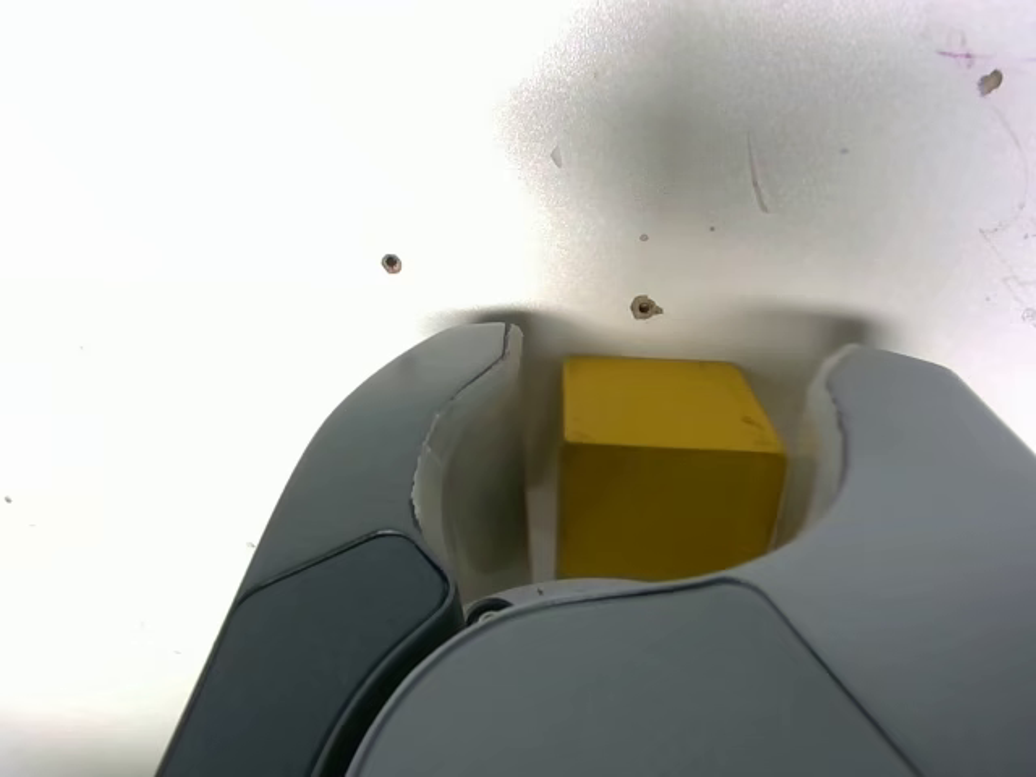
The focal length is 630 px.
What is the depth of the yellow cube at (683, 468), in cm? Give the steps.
Real span ≈ 3.9 cm
Edge pixels: (559, 466), (784, 471)
Span in pixels = √((784 − 559)² + (471 − 466)²) = 225 px
Depth = focal length × real span / span in pixels = 630 × 3.9 / 225 = 10.9 cm
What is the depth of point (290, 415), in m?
0.161
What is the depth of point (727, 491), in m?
0.111
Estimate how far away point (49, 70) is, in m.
0.129
